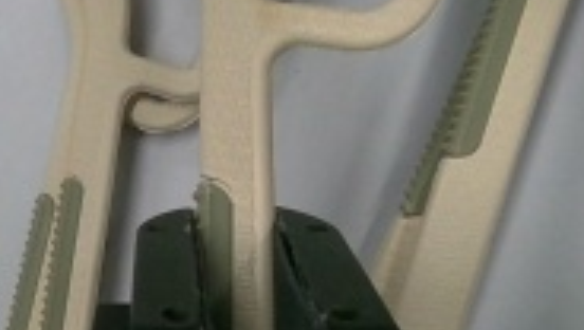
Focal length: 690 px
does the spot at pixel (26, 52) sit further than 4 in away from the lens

yes

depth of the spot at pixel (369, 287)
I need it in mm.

about 81 mm

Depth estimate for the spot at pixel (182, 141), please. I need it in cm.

about 15.1 cm

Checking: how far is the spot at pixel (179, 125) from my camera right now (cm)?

about 15.1 cm

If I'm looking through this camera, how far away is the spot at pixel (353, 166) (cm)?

about 14.4 cm

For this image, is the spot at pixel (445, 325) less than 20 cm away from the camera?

yes

